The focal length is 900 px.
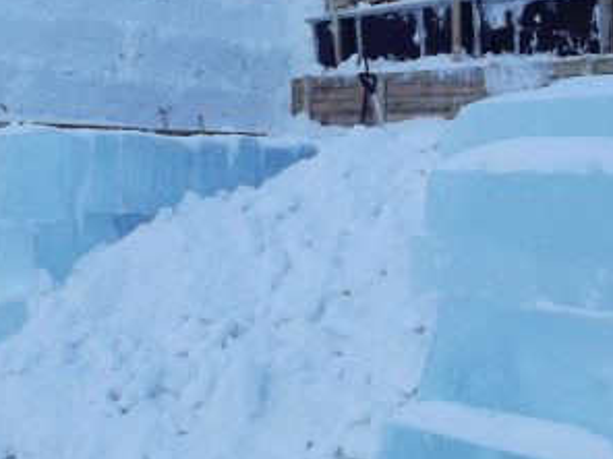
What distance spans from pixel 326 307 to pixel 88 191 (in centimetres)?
201

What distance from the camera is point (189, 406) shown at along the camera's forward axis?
150 inches

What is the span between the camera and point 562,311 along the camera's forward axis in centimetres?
273

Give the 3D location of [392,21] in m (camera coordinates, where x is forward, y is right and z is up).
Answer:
(10.94, 1.05, 2.55)

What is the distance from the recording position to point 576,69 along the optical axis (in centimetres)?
960

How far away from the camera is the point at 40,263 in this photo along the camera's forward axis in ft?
17.4

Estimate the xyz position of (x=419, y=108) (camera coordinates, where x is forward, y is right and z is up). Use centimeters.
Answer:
(1058, 133, 143)

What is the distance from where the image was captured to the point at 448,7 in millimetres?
10425

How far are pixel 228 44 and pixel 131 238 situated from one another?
5.53 meters

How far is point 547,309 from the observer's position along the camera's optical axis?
2.76 meters

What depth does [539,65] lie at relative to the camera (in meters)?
9.87

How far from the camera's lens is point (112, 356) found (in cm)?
422

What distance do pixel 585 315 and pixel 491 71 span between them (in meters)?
7.71

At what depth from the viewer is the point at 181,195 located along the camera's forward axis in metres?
5.90

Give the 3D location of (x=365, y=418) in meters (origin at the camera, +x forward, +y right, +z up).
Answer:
(3.44, 0.22, -0.71)
